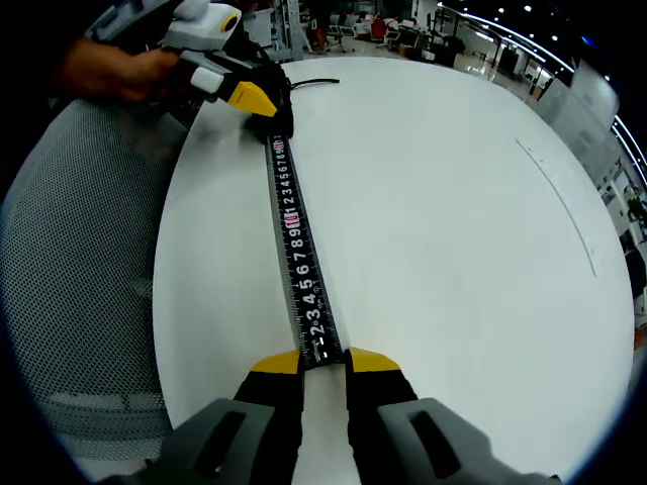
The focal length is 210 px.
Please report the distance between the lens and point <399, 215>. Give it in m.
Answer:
0.173
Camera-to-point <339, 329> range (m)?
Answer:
0.134
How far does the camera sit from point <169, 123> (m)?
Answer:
0.228
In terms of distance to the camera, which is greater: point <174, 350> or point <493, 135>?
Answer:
point <493, 135>
